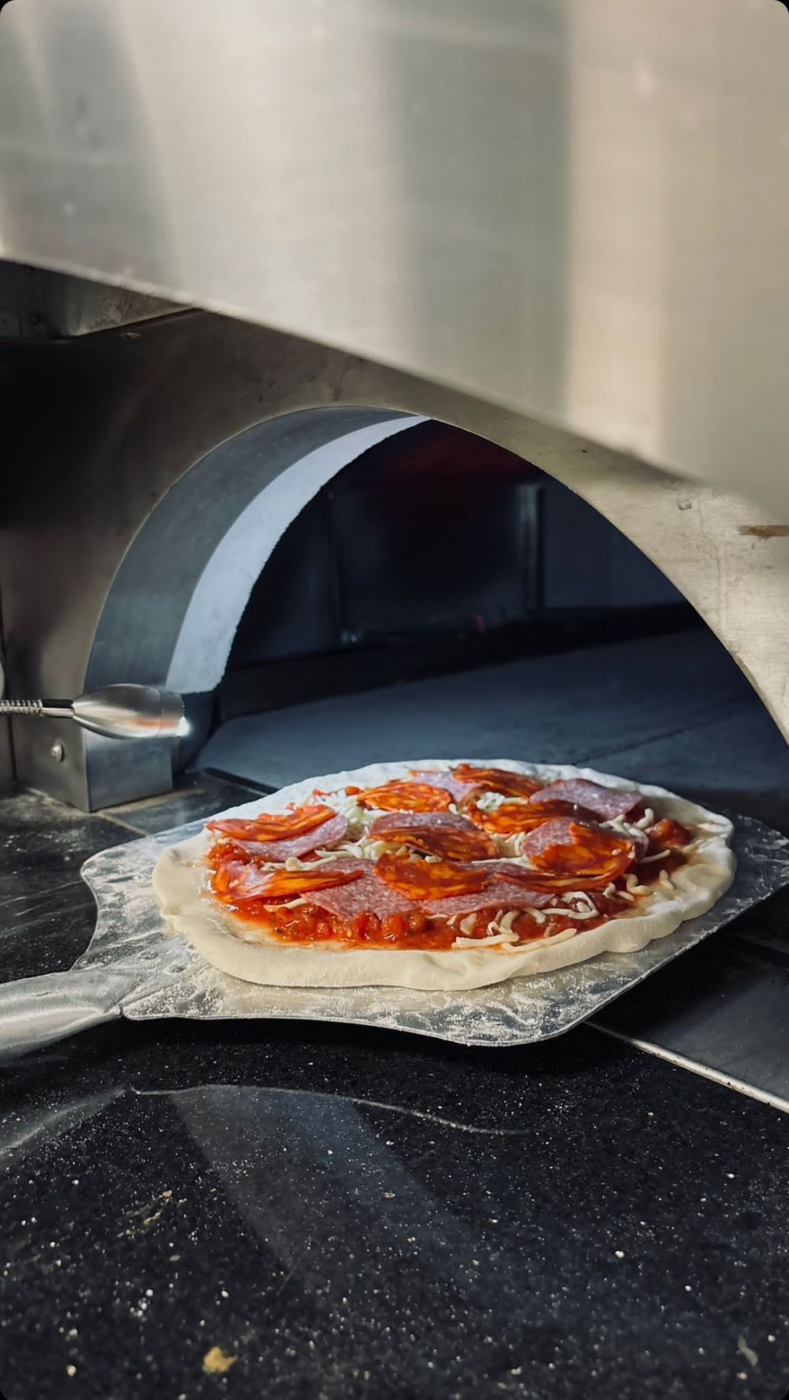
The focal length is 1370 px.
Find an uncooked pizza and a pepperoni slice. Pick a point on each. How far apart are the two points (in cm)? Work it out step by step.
Uncooked pizza: at (440, 873), depth ≈ 75.0 cm
Pepperoni slice: at (276, 880), depth ≈ 74.8 cm
Gap across the image ≈ 8.9 cm
Depth gap = 75.0 - 74.8 = 0.2 cm
Total distance = sqrt(gap across the image^2 + depth gap^2) = sqrt(8.9^2 + 0.2^2) = 8.9 cm
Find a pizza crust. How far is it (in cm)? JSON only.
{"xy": [435, 965], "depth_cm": 67.3}
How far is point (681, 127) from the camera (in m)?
0.366
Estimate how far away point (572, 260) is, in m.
0.372
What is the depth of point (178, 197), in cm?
37.7
